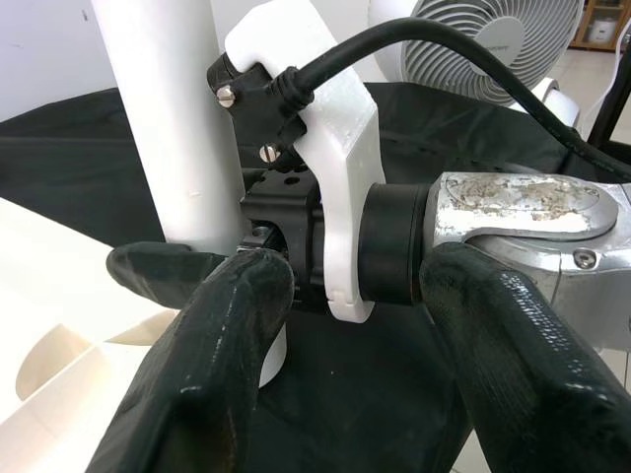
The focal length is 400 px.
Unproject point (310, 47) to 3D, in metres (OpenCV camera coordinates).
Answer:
(-0.003, -0.057, 0.120)

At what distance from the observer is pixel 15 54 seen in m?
0.45

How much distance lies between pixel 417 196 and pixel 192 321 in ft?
0.32

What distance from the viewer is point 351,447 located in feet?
0.58

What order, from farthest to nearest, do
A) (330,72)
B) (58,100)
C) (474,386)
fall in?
(58,100) > (330,72) > (474,386)

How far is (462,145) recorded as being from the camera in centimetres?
42.6

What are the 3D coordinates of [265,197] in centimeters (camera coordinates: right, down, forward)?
(-2.0, -1.4, 14.9)

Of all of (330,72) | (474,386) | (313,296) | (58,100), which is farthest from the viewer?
(58,100)

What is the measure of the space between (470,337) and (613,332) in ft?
0.29

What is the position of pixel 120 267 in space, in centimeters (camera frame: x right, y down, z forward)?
(-8.4, 1.3, 16.8)

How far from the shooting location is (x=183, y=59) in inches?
5.28

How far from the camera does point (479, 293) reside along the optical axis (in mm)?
74

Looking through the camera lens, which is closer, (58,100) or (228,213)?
(228,213)

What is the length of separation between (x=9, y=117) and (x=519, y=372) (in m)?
0.59

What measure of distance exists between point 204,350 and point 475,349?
48 millimetres

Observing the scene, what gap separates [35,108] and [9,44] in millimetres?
69

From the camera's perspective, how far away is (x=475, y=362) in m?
0.07

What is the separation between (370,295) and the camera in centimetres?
14.5

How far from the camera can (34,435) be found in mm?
156

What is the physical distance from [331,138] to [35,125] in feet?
1.55

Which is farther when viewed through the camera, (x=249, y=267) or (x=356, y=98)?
(x=356, y=98)

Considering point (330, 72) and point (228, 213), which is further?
point (228, 213)

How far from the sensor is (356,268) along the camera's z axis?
0.459 ft
